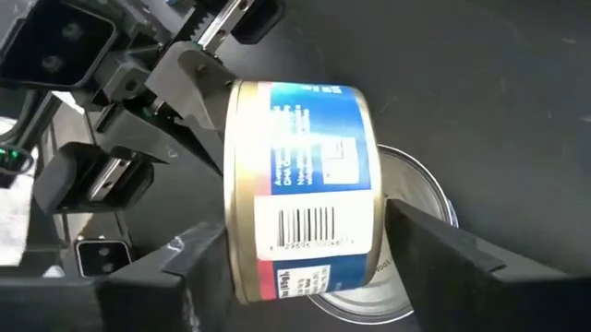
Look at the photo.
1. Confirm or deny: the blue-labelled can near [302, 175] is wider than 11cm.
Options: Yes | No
No
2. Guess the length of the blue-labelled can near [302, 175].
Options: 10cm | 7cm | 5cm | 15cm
7cm
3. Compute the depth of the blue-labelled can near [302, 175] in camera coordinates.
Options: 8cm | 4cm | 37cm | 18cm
8cm
